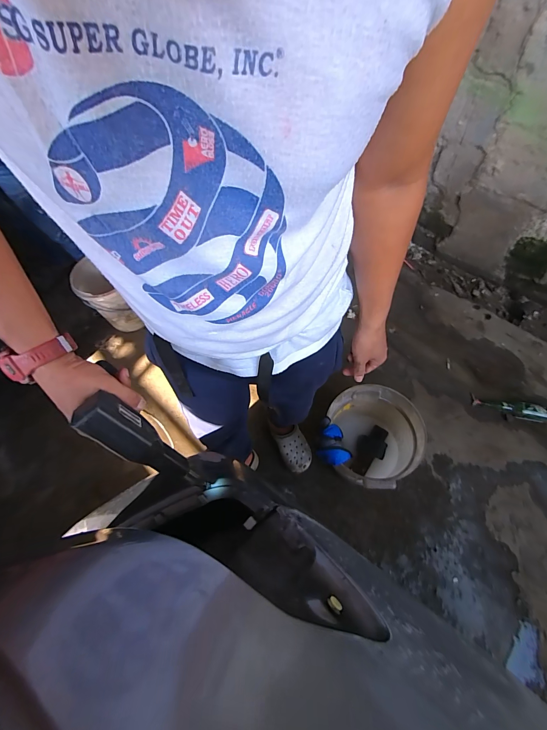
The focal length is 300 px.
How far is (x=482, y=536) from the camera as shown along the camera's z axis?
3.394 feet

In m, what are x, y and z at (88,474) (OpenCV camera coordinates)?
(-0.807, 0.478, 1.322)

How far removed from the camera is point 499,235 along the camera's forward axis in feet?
4.623

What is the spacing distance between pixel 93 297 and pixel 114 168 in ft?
4.452

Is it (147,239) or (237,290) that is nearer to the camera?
(147,239)

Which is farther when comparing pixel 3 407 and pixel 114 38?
pixel 3 407

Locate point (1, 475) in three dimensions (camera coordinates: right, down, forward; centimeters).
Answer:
(-118.1, 48.0, 131.3)

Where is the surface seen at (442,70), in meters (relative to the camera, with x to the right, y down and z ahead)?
(0.130, -0.227, 0.233)

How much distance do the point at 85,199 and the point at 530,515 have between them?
1.458 metres

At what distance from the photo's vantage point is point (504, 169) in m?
1.225

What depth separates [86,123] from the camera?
0.165 metres

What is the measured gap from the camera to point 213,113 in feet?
0.570

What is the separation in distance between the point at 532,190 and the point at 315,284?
142.8 cm

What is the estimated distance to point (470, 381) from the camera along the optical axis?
1310mm

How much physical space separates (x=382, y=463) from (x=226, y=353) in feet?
3.069

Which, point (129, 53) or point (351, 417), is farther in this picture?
point (351, 417)

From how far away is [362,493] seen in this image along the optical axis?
118.4 centimetres

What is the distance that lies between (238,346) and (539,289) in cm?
174.3

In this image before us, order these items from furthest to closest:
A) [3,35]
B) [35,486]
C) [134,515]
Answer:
[35,486] → [134,515] → [3,35]

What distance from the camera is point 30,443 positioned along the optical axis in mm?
1434

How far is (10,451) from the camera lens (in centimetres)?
138.5

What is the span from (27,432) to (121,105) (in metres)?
1.751

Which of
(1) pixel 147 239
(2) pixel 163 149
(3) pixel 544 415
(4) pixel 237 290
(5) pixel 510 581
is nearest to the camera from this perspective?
(2) pixel 163 149
